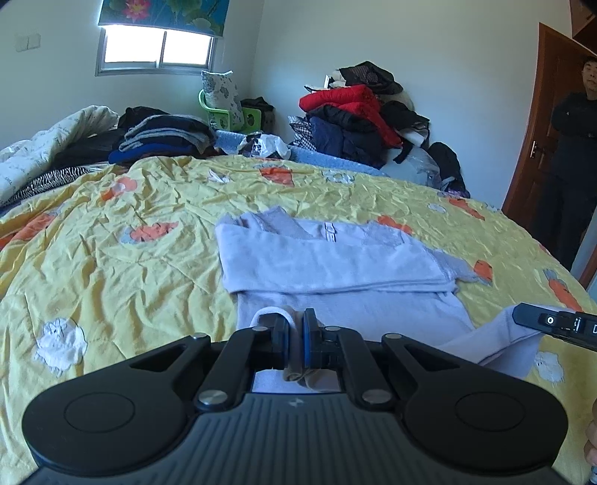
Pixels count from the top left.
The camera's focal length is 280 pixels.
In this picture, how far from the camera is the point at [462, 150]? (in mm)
1852

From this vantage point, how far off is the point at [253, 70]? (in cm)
256.0

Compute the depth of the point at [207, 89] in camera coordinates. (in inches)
74.7

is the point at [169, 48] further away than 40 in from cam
Yes

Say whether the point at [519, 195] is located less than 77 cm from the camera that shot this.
No

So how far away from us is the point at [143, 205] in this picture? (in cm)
45.1

